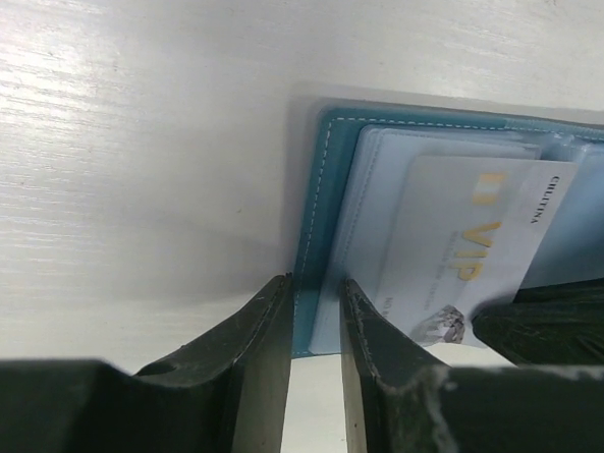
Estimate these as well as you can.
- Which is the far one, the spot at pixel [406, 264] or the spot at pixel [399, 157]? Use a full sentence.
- Of the spot at pixel [406, 264] and the spot at pixel [399, 157], the one sitting further away is the spot at pixel [406, 264].
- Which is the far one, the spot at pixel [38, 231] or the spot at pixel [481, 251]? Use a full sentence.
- Of the spot at pixel [38, 231] and the spot at pixel [481, 251], the one sitting further away is the spot at pixel [481, 251].
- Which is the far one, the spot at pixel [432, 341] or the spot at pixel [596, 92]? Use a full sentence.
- Of the spot at pixel [432, 341] and the spot at pixel [596, 92], the one sitting further away is the spot at pixel [432, 341].
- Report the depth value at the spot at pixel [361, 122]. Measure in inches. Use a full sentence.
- Along the camera's viewing axis, the spot at pixel [361, 122] is 5.0 inches out.
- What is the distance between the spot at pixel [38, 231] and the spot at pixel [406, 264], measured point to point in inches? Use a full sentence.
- Between the spot at pixel [38, 231] and the spot at pixel [406, 264], the distance is 4.5 inches.
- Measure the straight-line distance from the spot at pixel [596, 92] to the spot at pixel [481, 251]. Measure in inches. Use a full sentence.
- The spot at pixel [596, 92] and the spot at pixel [481, 251] are 2.6 inches apart.
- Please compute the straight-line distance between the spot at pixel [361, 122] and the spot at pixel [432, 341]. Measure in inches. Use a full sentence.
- The estimated distance from the spot at pixel [432, 341] to the spot at pixel [361, 122] is 3.9 inches.
